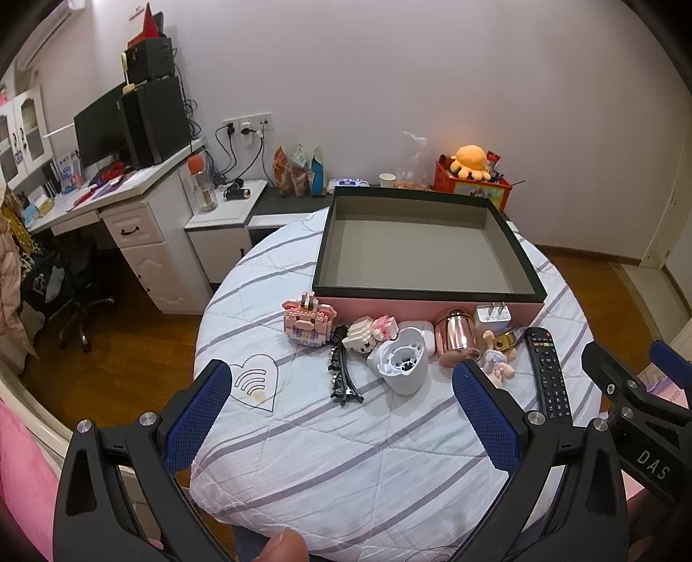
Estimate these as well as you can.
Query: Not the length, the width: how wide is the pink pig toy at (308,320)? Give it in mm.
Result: 51
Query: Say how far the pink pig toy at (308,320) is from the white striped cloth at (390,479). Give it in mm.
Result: 175
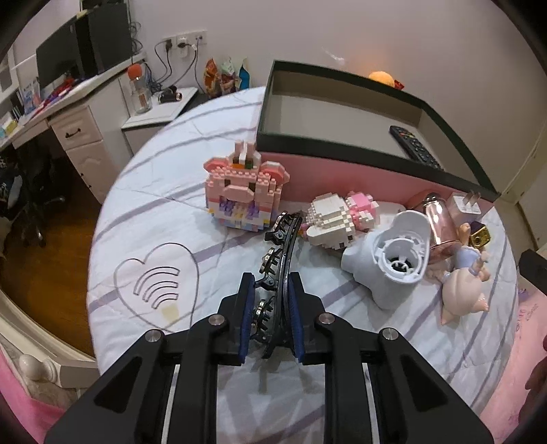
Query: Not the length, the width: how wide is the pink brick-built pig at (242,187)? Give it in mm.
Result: 49
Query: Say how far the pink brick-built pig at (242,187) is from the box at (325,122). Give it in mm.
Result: 186
